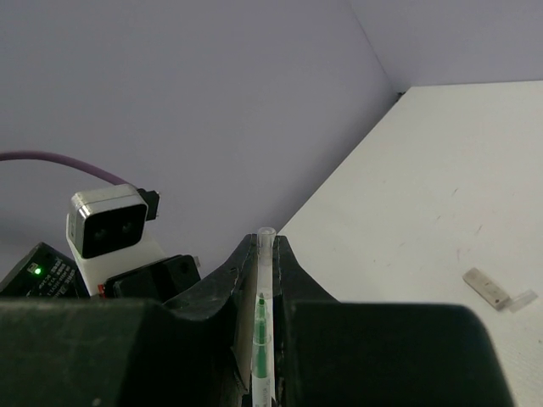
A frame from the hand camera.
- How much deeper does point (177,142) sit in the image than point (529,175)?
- Point (177,142) sits 18.8 cm further back.
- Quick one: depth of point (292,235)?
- Somewhere near 71.5 cm.
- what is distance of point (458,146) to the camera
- The camera is 58.7 cm from point (458,146).
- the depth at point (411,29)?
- 68.6 cm.
